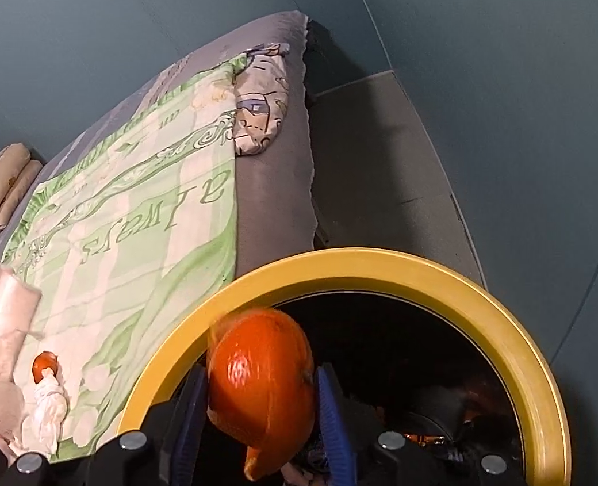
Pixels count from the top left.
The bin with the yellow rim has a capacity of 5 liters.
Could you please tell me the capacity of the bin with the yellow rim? The bin has a capacity of 5 liters.
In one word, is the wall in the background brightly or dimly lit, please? Dimly
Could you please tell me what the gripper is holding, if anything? A shiny orange-red object
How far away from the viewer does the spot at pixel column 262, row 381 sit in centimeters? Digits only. 10.3
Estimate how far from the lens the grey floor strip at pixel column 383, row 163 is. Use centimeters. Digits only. 112.1
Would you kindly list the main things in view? Gripper, orange object, round bin, bed, blanket, wall, floor
